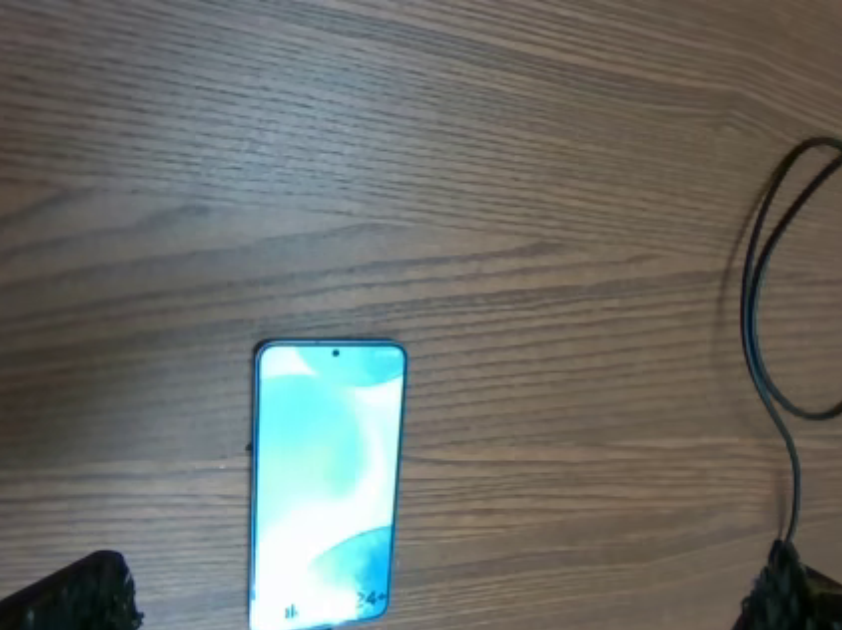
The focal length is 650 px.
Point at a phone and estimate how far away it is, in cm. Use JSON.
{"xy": [328, 389], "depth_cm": 31.9}
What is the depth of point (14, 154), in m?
0.253
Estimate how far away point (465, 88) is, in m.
0.322
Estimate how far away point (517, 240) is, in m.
0.354
